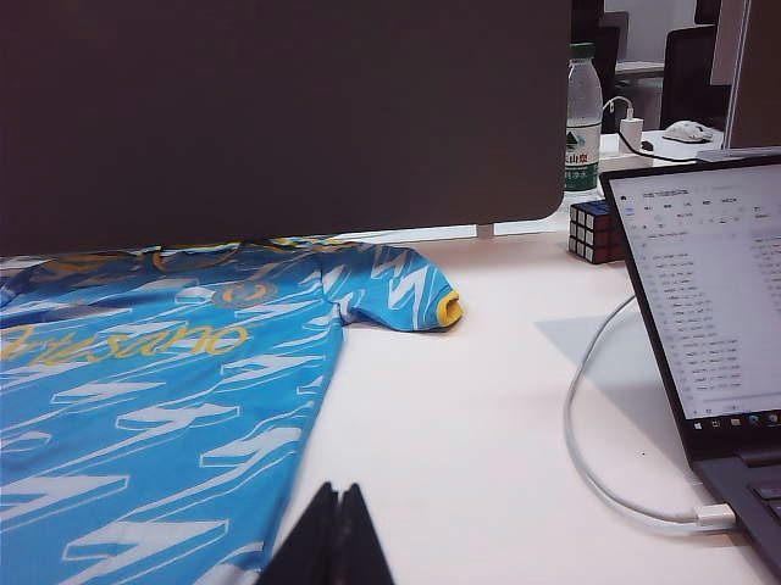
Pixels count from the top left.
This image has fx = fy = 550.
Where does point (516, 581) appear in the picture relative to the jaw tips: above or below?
below
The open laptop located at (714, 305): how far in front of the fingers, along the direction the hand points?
0.246 metres
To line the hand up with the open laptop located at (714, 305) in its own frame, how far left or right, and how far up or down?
right: 0.210 metres and down: 0.116 metres
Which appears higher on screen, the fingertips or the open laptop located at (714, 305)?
the open laptop located at (714, 305)
